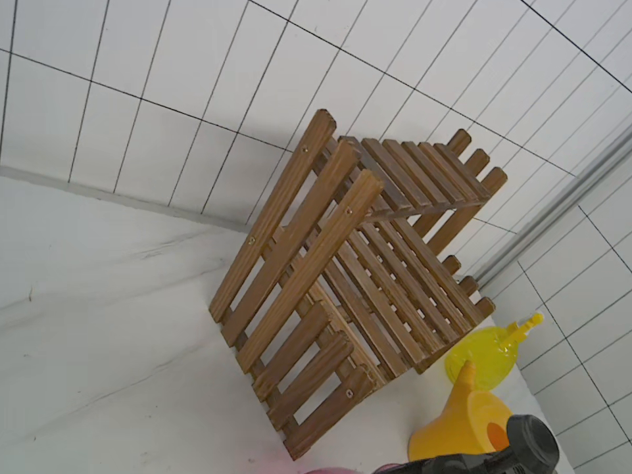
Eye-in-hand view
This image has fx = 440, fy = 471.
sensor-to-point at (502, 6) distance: 592 millimetres
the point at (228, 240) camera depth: 669 millimetres
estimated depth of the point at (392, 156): 504 millimetres
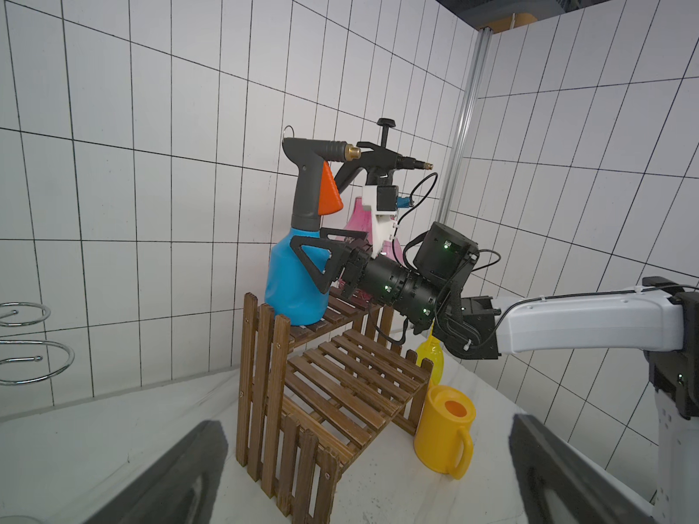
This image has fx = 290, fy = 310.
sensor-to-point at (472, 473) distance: 559 millimetres
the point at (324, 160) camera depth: 391 millimetres
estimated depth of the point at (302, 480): 397 millimetres
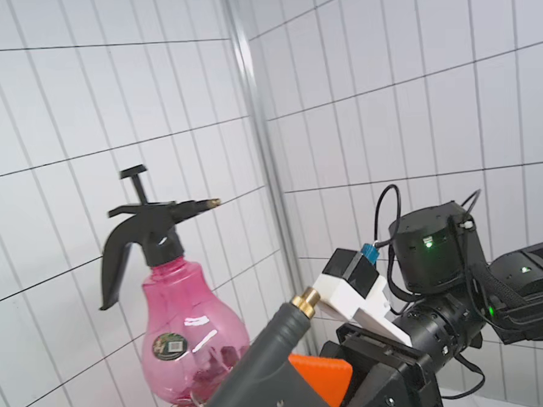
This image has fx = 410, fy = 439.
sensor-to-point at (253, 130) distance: 1043 millimetres
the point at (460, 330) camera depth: 328 millimetres
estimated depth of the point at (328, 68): 860 millimetres
